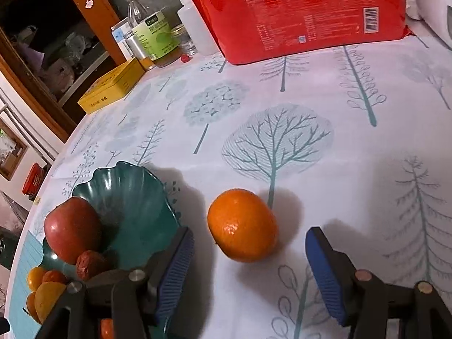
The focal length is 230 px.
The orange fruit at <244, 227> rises 1.7 inches from the work surface.
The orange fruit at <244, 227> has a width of 1.4 inches.
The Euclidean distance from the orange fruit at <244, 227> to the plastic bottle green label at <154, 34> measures 17.3 inches.
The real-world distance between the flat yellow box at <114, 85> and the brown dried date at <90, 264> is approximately 15.3 inches.
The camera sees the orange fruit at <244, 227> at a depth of 4.5 inches.
